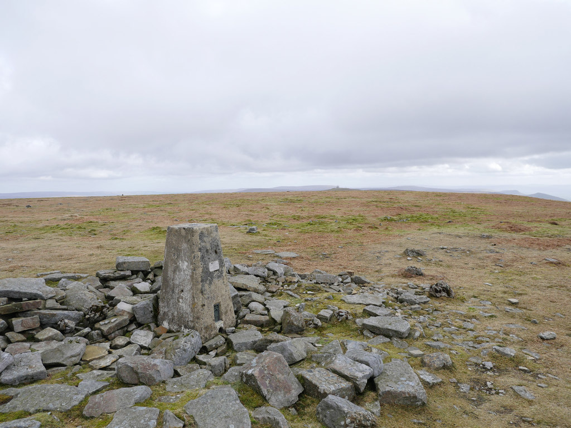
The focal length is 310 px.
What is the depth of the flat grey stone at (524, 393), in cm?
459.8
